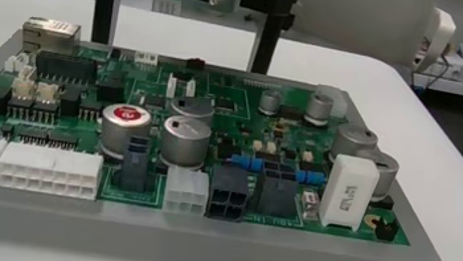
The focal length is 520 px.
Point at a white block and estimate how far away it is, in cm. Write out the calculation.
Position in the image: (349, 188)
Opposite edges: (338, 224), (361, 158)
Size in the image = sqrt((361 - 338)**2 + (224 - 158)**2) = 70 px
Physical size ~ 2.5 cm
Distance from the camera = focal length * physical size / size in the image = 520 * 2.5 / 70 = 18.6 cm
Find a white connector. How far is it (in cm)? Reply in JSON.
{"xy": [181, 191], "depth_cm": 17.2}
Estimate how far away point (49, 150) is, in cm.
17.4
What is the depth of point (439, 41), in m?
1.676
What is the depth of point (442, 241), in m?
0.475
